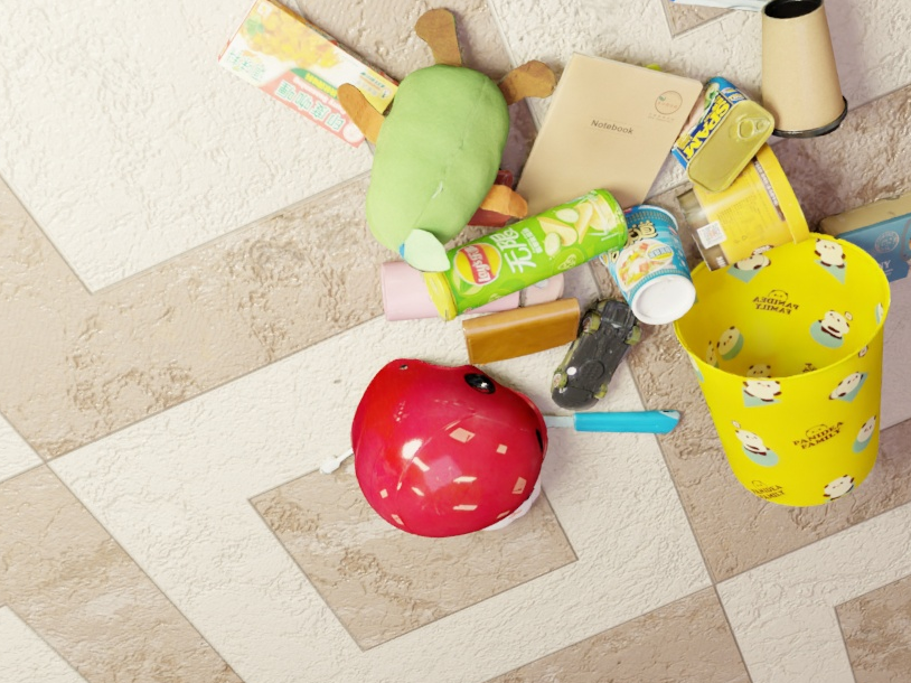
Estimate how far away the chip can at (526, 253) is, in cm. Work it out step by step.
Edges: (428, 294), (623, 213)
Real size across the view ≈ 22.2 cm
Apparent size = √((623 − 428)² + (294 − 213)²) = 211 px
Focal length ≈ 1030 px
Depth = focal length × real size ÷ apparent size = 1030 × 22.2 ÷ 211 = 108.4 cm
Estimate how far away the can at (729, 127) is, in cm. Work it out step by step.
Edges: (751, 99), (690, 180)
Real size across the view ≈ 10.7 cm
Apparent size = √((751 − 690)² + (180 − 99)²) = 101 px
Depth = focal length × real size ÷ apparent size = 1030 × 10.7 ÷ 101 = 109.1 cm
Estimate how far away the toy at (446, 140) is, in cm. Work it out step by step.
Edges: (441, 9), (441, 271)
Real size across the view ≈ 25.5 cm
Apparent size = 271 − 9 = 262 px
Depth = focal length × real size ÷ apparent size = 1030 × 25.5 ÷ 262 = 100.2 cm
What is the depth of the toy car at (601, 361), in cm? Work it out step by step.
Edges: (625, 303), (559, 407)
Real size across the view ≈ 14.9 cm
Apparent size = √((625 − 559)² + (407 − 303)²) = 123 px
Depth = focal length × real size ÷ apparent size = 1030 × 14.9 ÷ 123 = 124.8 cm
